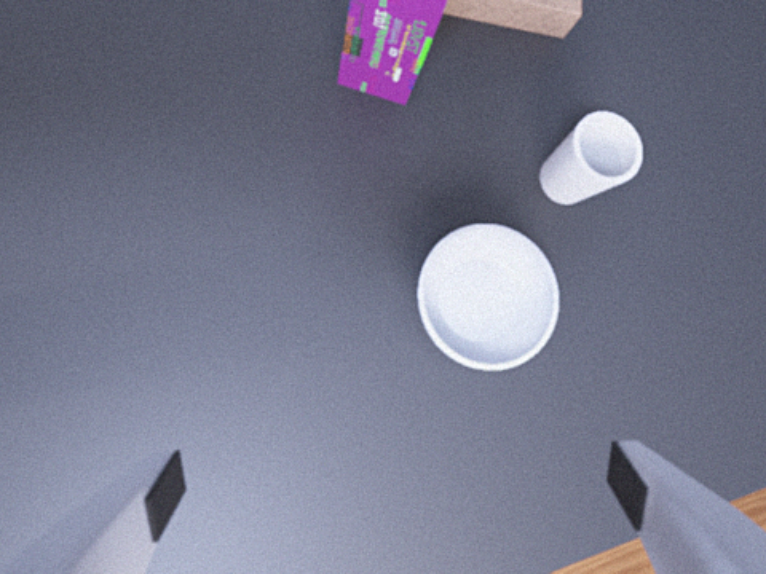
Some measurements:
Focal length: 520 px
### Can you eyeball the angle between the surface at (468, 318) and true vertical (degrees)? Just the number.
90

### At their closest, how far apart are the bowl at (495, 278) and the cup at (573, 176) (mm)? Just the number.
51

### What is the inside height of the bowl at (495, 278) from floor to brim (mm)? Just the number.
23

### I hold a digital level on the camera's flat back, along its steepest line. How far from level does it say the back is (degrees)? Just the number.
13

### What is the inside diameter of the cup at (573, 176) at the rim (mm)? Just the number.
42

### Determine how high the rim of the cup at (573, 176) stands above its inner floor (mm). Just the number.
53

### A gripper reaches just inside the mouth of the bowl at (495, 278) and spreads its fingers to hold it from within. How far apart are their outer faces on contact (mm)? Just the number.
91

